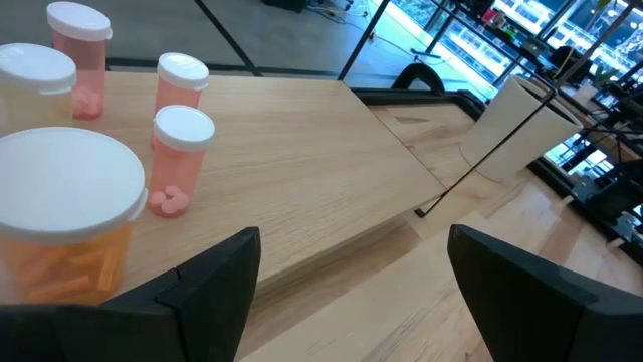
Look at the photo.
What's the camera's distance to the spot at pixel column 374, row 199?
Roughly 287 millimeters.

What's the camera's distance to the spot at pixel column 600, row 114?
Roughly 2027 millimeters.

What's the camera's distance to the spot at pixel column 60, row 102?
Roughly 142 millimeters.

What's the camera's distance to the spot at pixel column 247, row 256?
Roughly 93 millimeters.

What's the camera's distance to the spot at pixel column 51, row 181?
Roughly 93 millimeters.

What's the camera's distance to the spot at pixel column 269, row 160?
Roughly 261 millimeters.

